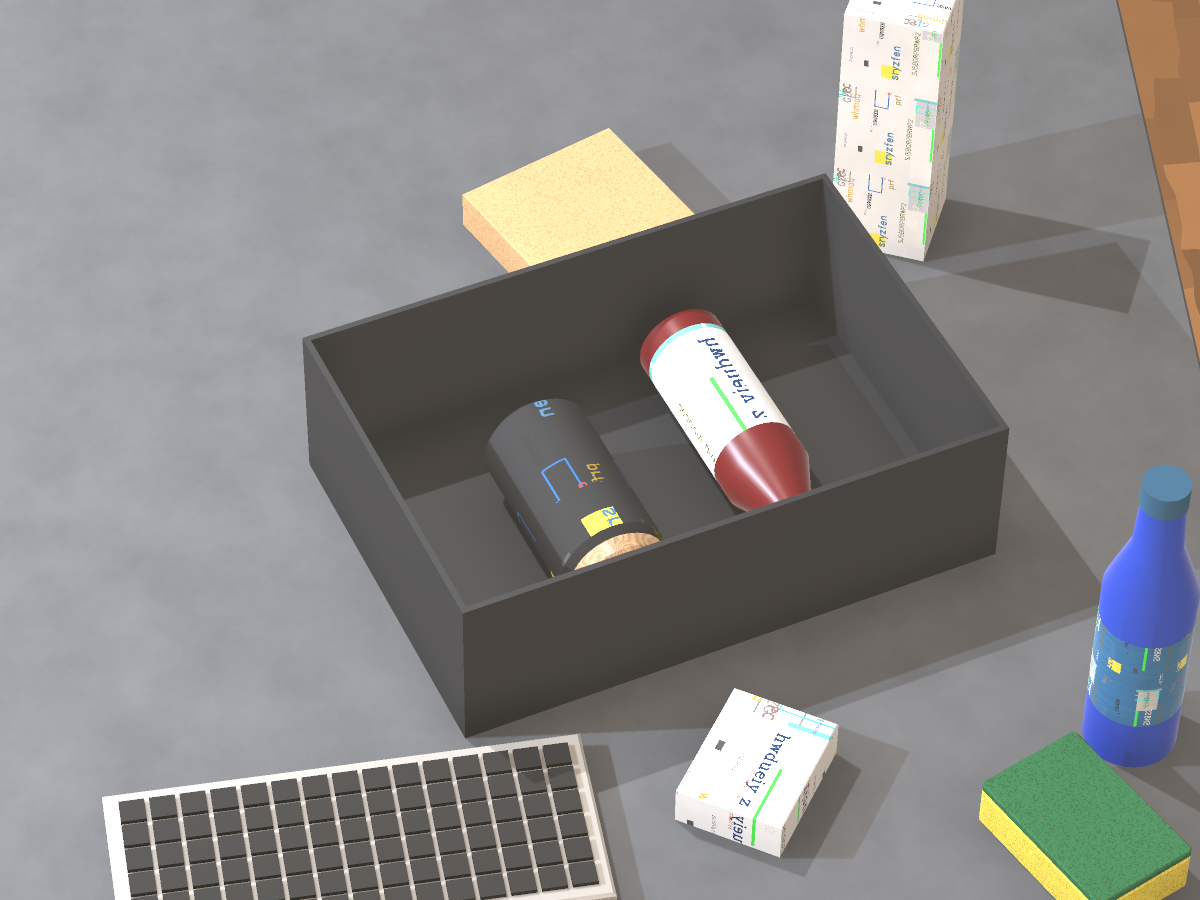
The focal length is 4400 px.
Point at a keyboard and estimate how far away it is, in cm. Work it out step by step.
Position in the image: (373, 831)
Edges: (113, 880), (598, 816)
Span in pixels = sqrt((598 - 113)^2 + (880 - 816)^2) = 489 px
Actual span ≈ 30.0 cm
Depth = focal length * actual span / span in pixels = 4400 * 30.0 / 489 = 269.9 cm
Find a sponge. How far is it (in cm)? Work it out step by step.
Position in the image: (1083, 827)
Edges: (1037, 879), (1130, 788)
Span in pixels = sqrt((1130 - 1037)^2 + (879 - 788)^2) = 130 px
Actual span ≈ 8.1 cm
Depth = focal length * actual span / span in pixels = 4400 * 8.1 / 130 = 274.2 cm
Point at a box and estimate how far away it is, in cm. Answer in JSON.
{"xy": [897, 117], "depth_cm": 298.6}
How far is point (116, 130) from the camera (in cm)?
316.0
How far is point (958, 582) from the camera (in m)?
2.871
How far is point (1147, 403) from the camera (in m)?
2.983
